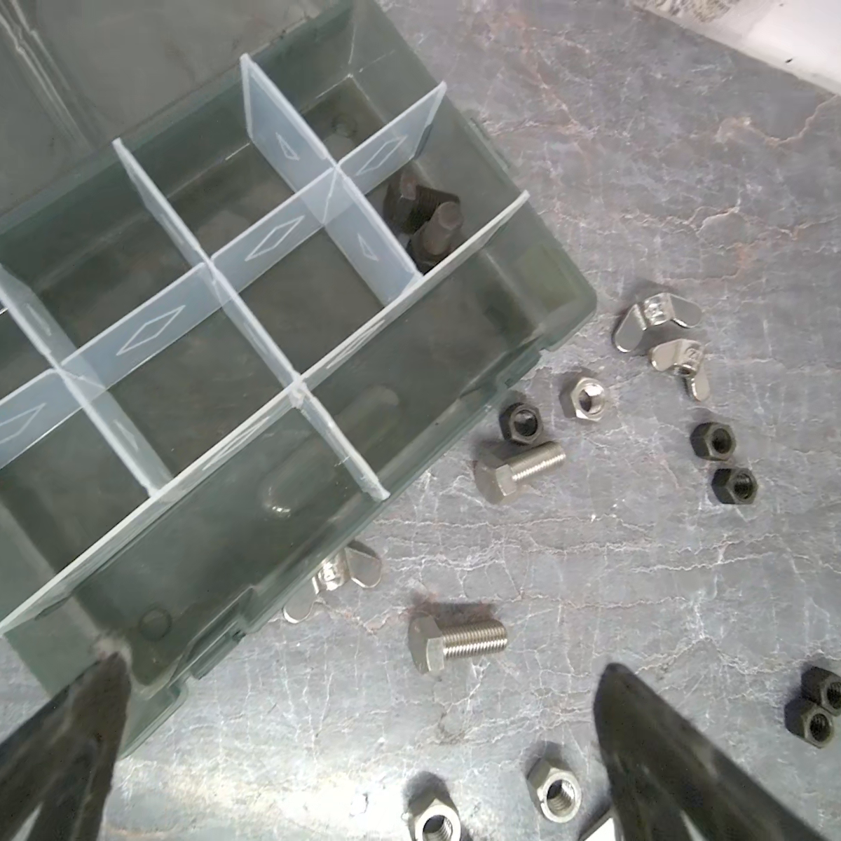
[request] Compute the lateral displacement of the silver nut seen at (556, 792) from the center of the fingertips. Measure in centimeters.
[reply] I'd say 10.9 centimeters to the right.
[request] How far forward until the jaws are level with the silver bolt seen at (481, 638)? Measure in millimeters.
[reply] Looks like 111 millimeters.
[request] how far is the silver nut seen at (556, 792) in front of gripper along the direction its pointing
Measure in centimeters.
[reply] 8.0 centimeters.
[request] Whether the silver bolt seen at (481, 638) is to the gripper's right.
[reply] yes
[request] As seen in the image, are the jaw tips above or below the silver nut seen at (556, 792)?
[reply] The jaw tips appear above the silver nut seen at (556, 792) in the image.
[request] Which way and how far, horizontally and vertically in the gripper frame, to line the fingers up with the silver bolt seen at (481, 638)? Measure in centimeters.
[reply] You'd move 6.6 centimeters to the right and 12.2 centimeters down.
